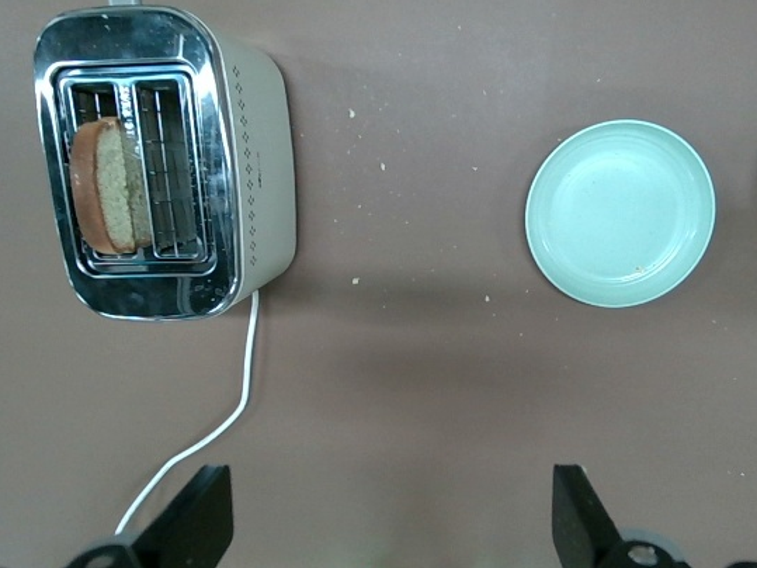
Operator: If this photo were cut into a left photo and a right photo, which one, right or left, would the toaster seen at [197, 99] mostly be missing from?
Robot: right
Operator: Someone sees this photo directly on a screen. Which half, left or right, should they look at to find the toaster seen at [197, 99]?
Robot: left
